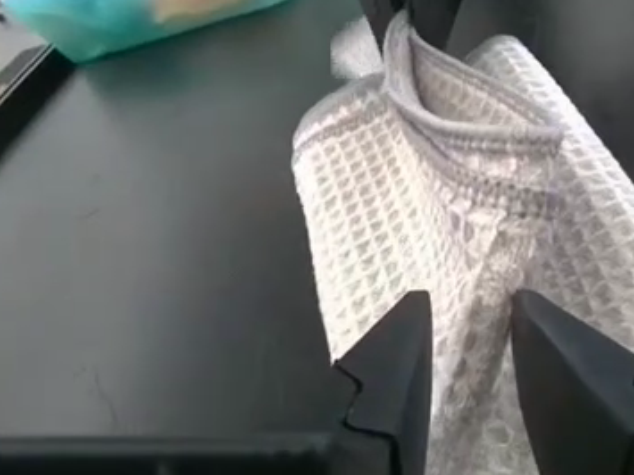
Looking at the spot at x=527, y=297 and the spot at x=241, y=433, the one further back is the spot at x=241, y=433.
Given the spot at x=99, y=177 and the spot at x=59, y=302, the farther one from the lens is the spot at x=99, y=177.
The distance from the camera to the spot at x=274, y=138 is 31.5 centimetres.
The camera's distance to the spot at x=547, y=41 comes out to 25.9 centimetres.
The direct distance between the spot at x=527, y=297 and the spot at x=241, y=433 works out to 13.3 centimetres.
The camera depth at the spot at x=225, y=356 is 22.9 centimetres.
